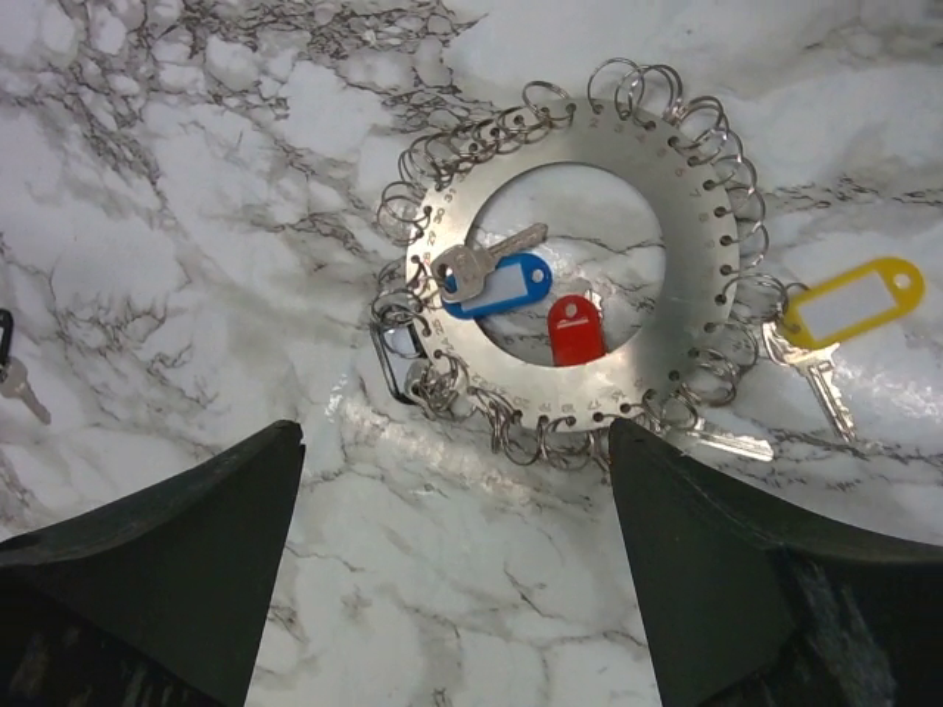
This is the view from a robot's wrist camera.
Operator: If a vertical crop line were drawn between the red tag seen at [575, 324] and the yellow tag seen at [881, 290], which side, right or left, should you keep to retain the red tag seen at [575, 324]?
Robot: Left.
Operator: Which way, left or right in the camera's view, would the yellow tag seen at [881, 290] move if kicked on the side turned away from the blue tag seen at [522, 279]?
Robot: Left.
